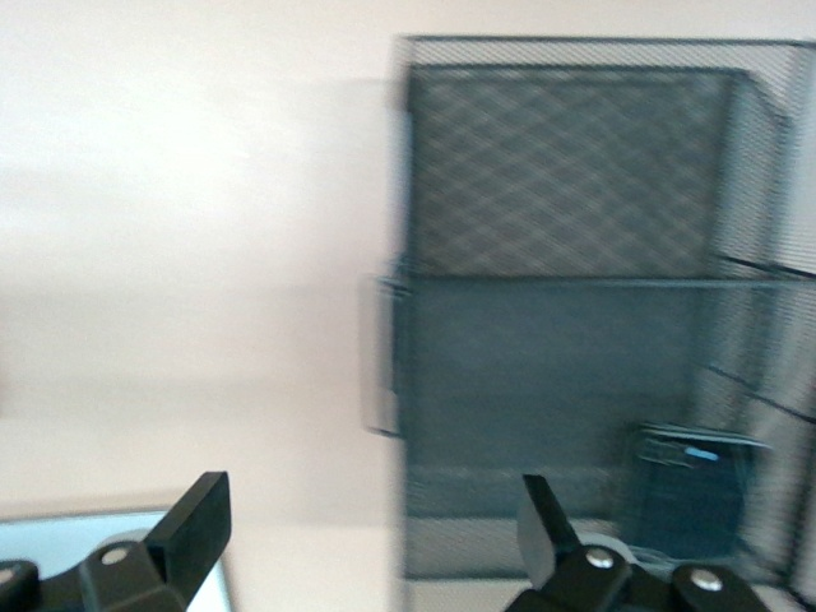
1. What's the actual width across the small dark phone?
about 6.8 cm
